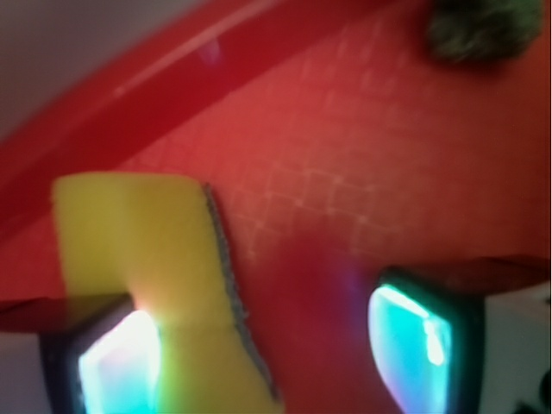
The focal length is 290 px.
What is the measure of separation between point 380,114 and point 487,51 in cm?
3.0

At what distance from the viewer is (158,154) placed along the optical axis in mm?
86

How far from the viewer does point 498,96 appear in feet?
0.235

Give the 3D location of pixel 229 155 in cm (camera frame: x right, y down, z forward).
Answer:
(-0.9, -1.6, 8.2)

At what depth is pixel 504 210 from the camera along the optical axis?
7.0 centimetres

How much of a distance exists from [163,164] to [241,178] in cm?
2.5

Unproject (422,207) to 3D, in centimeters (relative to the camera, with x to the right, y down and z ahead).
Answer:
(4.2, -0.1, 7.4)

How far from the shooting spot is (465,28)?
0.062 m

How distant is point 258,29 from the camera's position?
7.6 cm

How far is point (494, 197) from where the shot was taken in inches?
2.78

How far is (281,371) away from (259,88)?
8.0cm

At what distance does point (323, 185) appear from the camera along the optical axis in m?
0.078

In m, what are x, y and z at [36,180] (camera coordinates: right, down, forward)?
(-0.070, -0.010, 0.084)

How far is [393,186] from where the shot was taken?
2.96 inches

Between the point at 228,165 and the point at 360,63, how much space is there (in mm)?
47

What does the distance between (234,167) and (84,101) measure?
48 millimetres

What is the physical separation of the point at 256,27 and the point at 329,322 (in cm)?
8.3

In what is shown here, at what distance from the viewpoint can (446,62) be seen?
0.074 meters
